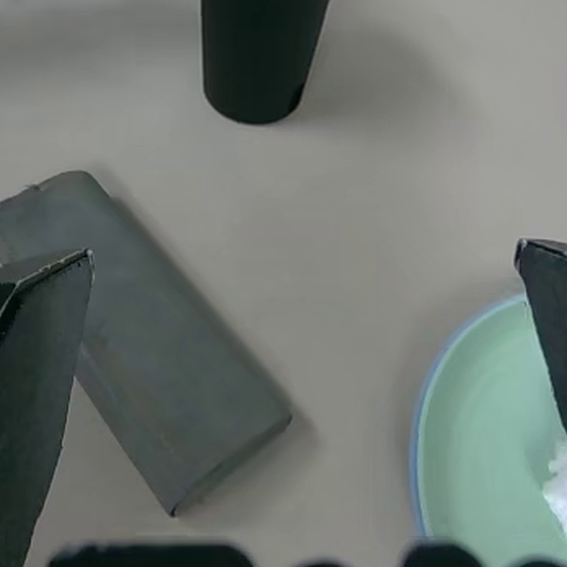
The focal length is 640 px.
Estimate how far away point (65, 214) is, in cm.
29.2
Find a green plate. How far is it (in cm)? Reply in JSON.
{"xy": [478, 435], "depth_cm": 25.7}
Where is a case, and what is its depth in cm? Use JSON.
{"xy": [132, 362], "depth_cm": 25.2}
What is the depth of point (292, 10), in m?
0.313
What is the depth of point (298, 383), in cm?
27.3
